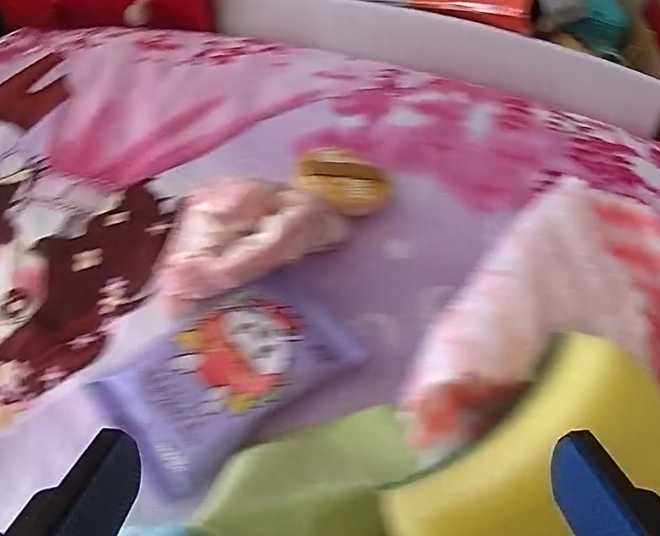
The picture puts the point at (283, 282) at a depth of 8.9 inches.
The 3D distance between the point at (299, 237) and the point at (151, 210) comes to 4.3 inches.
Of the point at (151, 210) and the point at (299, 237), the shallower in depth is the point at (299, 237).
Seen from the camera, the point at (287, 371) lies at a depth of 7.8 inches.
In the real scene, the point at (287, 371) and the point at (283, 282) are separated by 1.7 inches, point to point.
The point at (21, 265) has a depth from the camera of 9.9 inches.
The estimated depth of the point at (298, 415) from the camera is 8.1 inches.
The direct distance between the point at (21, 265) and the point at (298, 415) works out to 6.9 inches.
